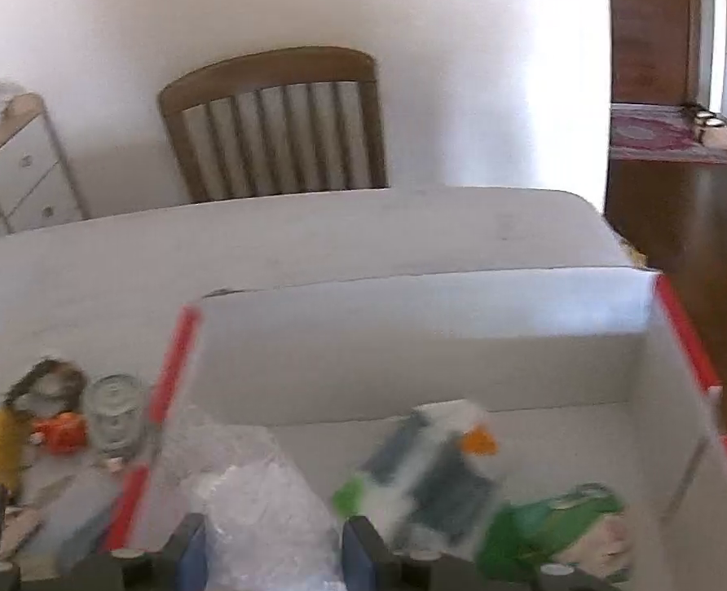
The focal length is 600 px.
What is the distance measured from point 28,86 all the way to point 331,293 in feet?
4.17

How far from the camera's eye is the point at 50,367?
44.4 centimetres

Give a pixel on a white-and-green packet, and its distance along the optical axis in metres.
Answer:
(423,477), 0.305 metres

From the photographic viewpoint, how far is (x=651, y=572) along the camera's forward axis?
28.4cm

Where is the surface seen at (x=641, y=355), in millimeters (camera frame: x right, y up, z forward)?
(176, -32, 353)

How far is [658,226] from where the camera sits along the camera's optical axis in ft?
6.51

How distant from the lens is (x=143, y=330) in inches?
20.11

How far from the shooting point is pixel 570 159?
1353 millimetres

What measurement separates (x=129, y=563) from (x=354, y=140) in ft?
4.05

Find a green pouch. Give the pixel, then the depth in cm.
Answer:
(544, 523), 26.7 cm

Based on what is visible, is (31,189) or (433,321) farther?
(31,189)

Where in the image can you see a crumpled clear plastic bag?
(258, 523)

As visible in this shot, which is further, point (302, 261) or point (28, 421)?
point (302, 261)

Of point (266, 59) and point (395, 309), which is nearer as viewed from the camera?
point (395, 309)

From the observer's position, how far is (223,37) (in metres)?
1.19

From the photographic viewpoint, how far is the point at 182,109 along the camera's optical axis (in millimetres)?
1176

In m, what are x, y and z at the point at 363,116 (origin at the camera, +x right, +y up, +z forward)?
(0.008, 0.367, 1.207)

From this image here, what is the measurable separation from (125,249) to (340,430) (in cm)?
37.6

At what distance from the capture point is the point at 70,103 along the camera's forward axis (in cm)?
126.1

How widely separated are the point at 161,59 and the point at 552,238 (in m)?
1.01
